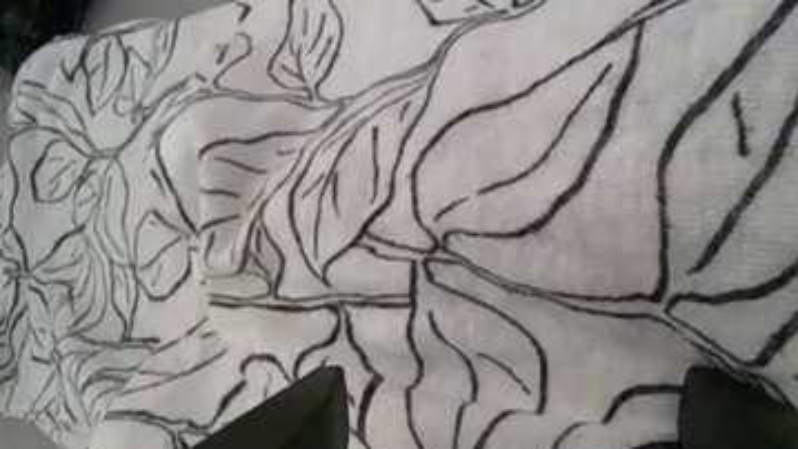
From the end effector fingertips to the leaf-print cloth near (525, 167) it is 1.9 inches.
